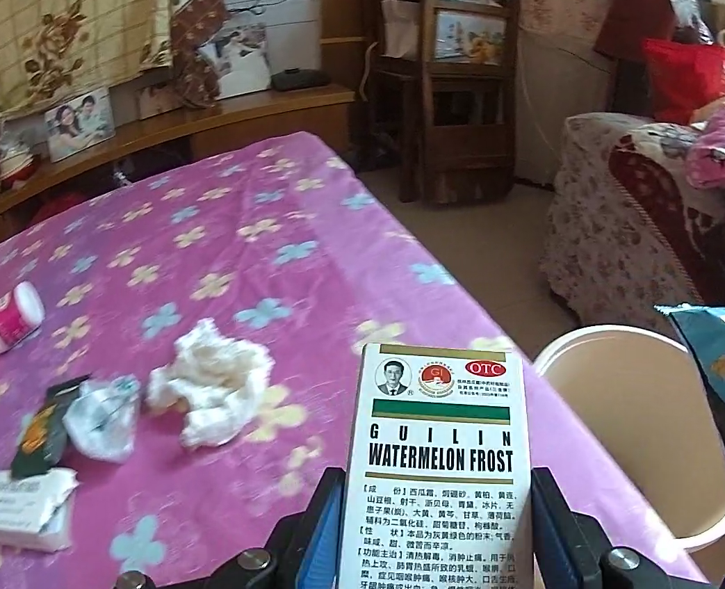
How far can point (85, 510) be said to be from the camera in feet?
0.647

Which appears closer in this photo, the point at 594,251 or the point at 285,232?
the point at 285,232

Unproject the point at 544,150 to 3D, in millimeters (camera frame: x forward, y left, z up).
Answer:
(1459, -660, 573)

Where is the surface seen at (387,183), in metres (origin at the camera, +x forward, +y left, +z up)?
(1.645, -0.087, 0.439)

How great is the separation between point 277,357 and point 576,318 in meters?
0.887

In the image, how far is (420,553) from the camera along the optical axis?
0.088 metres

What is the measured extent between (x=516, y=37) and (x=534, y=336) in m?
1.059

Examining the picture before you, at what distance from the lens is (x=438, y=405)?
0.116 metres

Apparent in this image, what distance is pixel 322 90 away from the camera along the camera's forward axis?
140.3cm

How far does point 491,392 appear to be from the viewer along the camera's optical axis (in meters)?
0.117

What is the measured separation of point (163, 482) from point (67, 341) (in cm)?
20.6

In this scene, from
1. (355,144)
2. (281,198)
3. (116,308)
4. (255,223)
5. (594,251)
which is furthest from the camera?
(355,144)

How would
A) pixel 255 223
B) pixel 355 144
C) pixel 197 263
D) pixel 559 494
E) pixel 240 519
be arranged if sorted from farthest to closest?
1. pixel 355 144
2. pixel 255 223
3. pixel 197 263
4. pixel 240 519
5. pixel 559 494

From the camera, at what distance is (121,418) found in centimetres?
23.0

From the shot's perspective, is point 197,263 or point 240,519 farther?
point 197,263

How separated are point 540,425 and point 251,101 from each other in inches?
56.53

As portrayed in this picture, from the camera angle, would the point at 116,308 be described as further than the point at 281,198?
No

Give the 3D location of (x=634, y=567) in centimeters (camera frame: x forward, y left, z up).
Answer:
(5.6, -5.1, -5.0)

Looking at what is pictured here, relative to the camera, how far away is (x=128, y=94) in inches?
50.71

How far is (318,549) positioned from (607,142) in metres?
0.836

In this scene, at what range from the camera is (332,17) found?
4.679 ft

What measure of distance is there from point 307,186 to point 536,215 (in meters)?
1.120

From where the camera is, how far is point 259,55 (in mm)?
1409
